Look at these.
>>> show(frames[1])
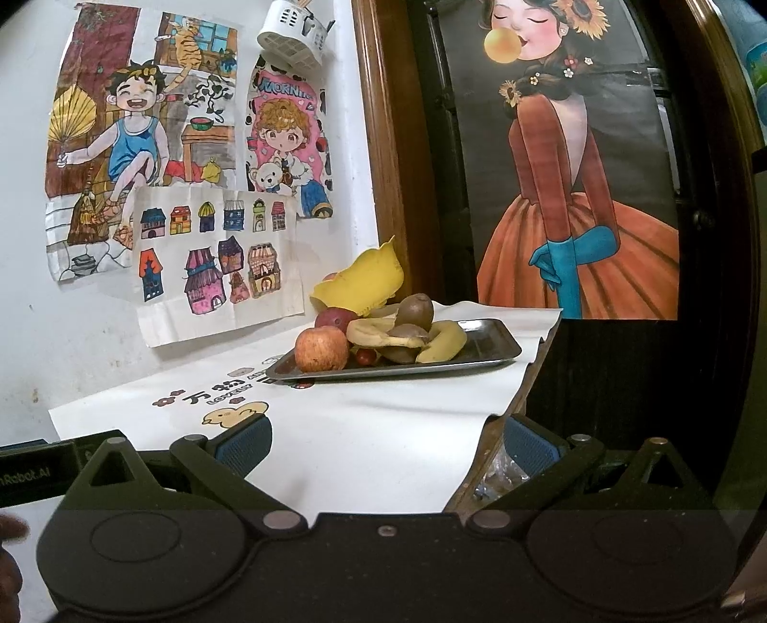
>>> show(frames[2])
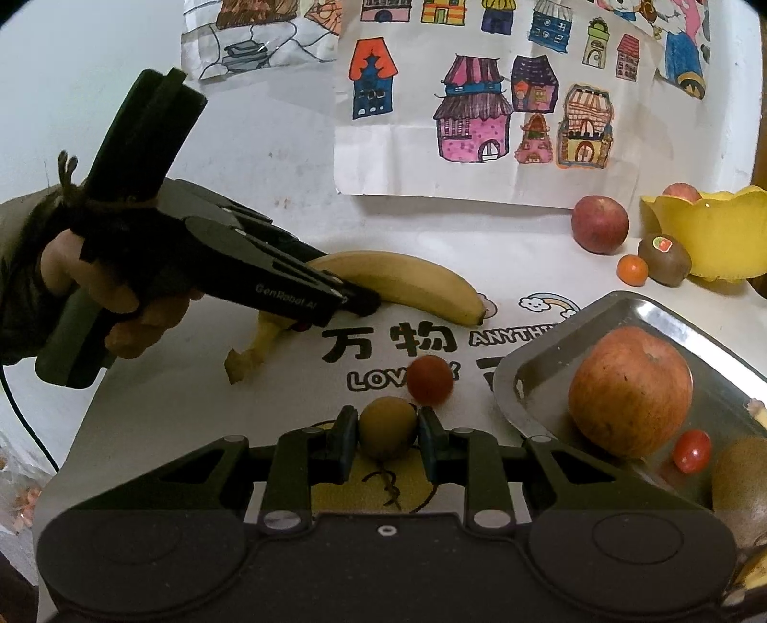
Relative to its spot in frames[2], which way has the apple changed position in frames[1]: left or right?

left

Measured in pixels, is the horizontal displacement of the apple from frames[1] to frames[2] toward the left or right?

right

